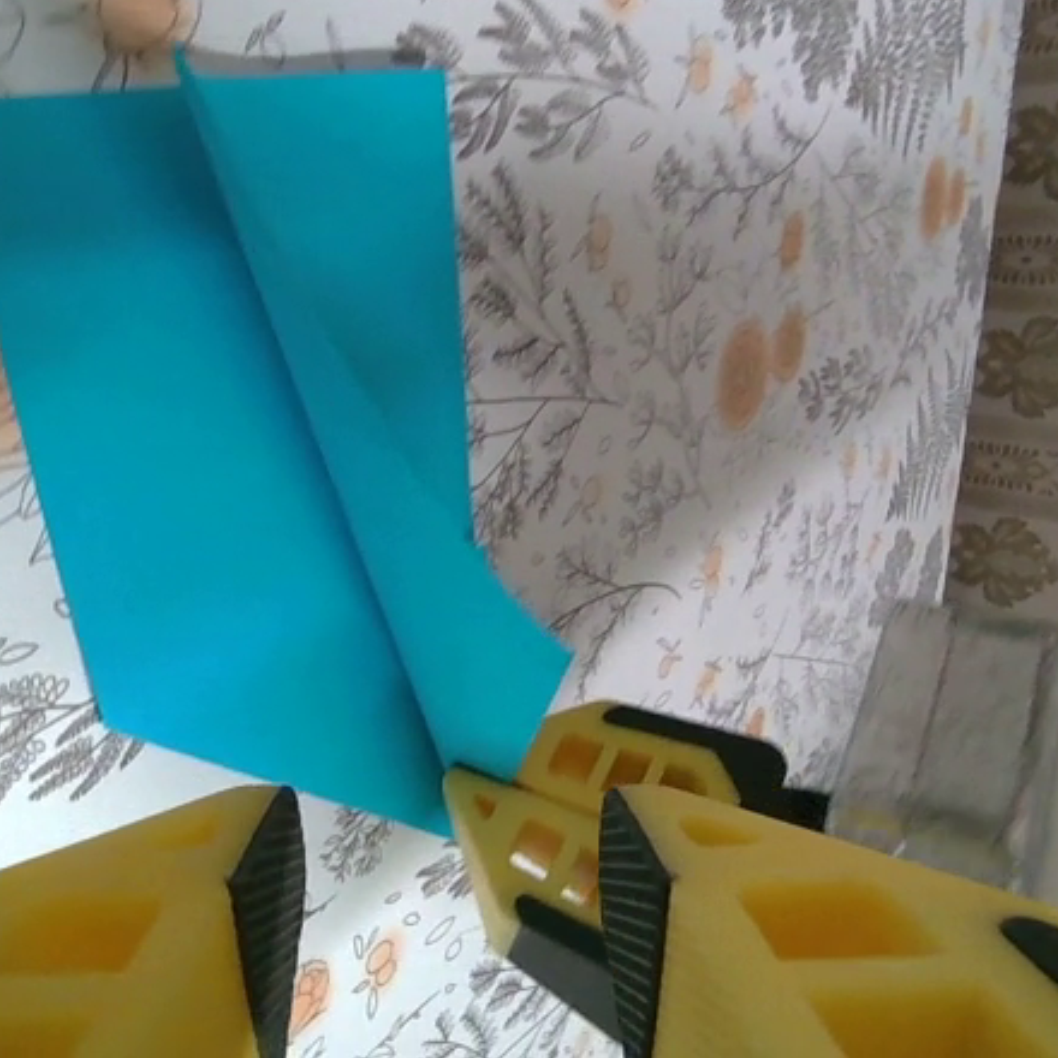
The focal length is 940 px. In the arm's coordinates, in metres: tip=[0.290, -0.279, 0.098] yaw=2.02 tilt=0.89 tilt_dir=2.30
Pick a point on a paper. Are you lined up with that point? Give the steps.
Paper: pixel (220, 277)
Going straight down, the gripper lands at: (47, 631)
Error right in the picture ≈ 0.035 m
Error up in the picture ≈ 0.053 m
Picture right, in the arm's axes = (cos(yaw), sin(yaw)) = (cos(2.02), sin(2.02)) = (-0.434, 0.901)
Picture up, in the arm's axes = (-sin(yaw), cos(yaw)) = (-0.901, -0.434)
Move = error right * picture right + error up * picture up = 0.035 * (-0.434, 0.901) + 0.053 * (-0.901, -0.434) = (-0.063, 0.009) m
New position = tip + move = (0.290, -0.279) + (-0.063, 0.009) = (0.227, -0.270) m
Length of the move = sqrt((-0.063)^2 + 0.009^2) = 0.064 m
Lined up (within 0.02 m)? 0.064 >= 0.02, so no
